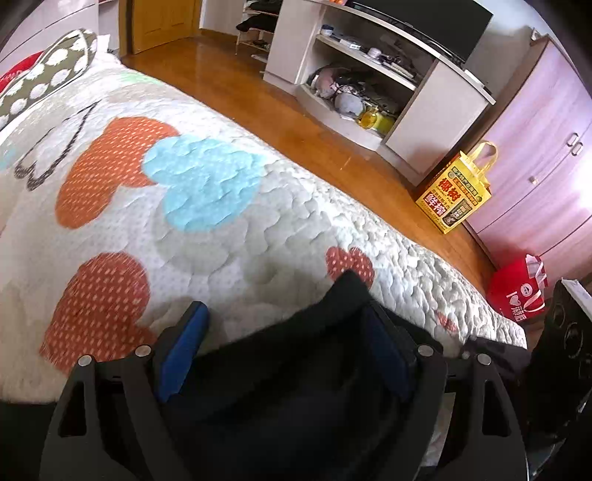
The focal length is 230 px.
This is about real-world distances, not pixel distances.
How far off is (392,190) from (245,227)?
1.064 m

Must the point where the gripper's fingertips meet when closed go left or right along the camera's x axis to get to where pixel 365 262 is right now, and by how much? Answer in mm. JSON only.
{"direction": "right", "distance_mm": 61}

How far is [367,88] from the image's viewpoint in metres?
1.042

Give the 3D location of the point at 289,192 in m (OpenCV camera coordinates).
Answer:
(0.004, -0.039, 0.174)

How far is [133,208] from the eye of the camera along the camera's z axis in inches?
4.79

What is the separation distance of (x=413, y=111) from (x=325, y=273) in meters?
1.101

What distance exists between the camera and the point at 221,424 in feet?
0.269

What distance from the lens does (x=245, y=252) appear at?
137 millimetres

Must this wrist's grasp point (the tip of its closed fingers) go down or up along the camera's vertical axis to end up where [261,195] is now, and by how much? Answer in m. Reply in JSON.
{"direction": "up", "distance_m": 0.068}

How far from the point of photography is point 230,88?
119.7 centimetres

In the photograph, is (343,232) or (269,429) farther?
(343,232)

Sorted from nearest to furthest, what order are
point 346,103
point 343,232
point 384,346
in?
point 384,346 → point 343,232 → point 346,103

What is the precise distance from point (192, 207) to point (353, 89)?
127.3 cm

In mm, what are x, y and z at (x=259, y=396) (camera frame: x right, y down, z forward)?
(-13, 78, 95)

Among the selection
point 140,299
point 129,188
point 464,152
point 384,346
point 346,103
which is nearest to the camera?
point 384,346

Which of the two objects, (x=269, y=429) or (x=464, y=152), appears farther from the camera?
(x=464, y=152)

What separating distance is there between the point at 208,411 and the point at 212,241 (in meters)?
0.097

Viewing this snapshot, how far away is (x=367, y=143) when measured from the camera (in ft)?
3.621

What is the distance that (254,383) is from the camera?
0.100 metres

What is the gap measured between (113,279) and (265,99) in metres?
1.398

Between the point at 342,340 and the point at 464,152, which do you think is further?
the point at 464,152

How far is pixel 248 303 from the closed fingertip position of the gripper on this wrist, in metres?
0.021

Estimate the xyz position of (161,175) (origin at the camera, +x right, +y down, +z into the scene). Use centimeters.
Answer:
(-8.5, -4.6, 13.7)

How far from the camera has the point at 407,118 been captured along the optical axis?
87.3 cm

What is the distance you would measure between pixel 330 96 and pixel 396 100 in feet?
1.286

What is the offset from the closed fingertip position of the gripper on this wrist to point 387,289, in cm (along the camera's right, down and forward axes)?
(7.8, 0.1, 2.7)

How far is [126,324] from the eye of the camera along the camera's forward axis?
9.6 centimetres
